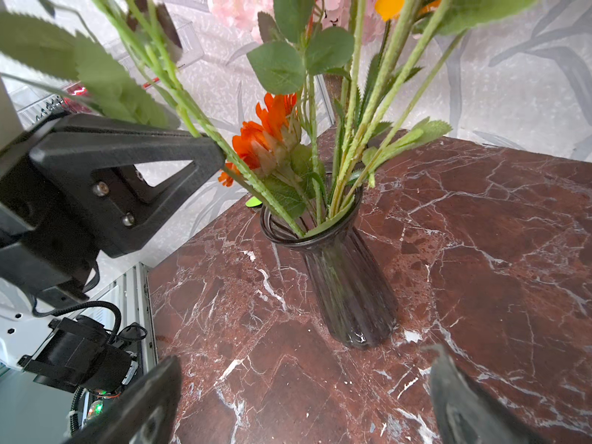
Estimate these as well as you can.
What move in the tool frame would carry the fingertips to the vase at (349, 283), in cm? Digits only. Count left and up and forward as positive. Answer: -4.4, -7.6, 13.8
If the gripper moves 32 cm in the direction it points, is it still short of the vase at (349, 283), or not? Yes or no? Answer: No.
